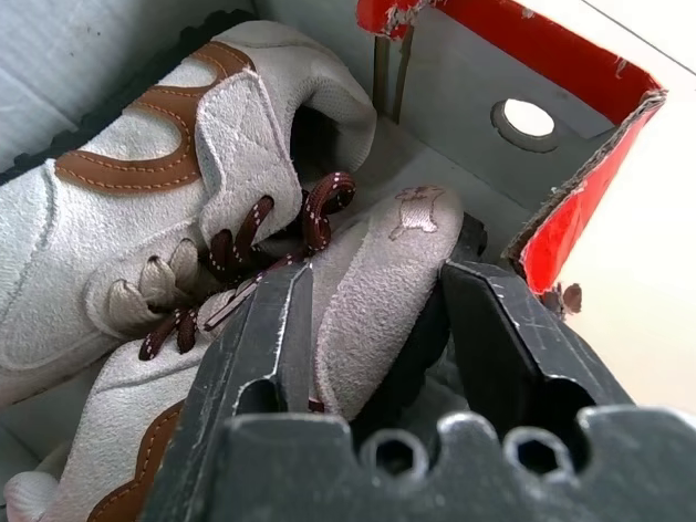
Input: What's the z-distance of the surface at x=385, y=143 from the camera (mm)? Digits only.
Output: 164
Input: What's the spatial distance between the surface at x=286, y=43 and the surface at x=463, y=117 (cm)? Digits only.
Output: 6.0
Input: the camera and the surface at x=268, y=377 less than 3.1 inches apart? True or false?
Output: True.
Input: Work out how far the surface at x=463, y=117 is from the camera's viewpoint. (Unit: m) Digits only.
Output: 0.142
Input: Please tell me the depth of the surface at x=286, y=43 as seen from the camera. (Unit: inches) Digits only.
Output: 5.1
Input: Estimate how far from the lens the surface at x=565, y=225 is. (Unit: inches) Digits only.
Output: 3.8
